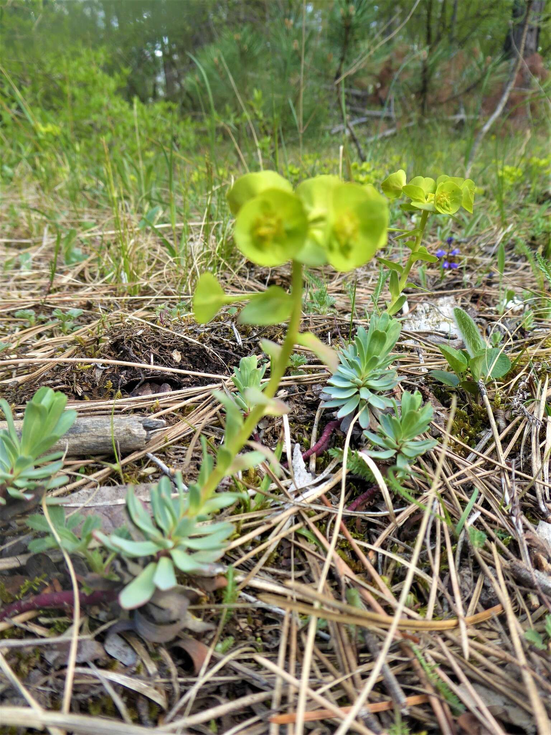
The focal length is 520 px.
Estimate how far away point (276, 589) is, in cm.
15.5
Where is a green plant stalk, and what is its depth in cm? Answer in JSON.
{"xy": [272, 381], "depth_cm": 14.2}
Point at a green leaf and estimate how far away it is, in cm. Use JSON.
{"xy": [255, 187], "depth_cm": 13.4}
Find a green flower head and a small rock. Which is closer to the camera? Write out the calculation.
Green flower head: at (431, 192), depth ≈ 22.9 cm
Small rock: at (433, 319), depth ≈ 30.2 cm
Comparison: 22.9 < 30.2
Answer: green flower head
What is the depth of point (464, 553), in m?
0.177
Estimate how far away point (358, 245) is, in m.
0.129
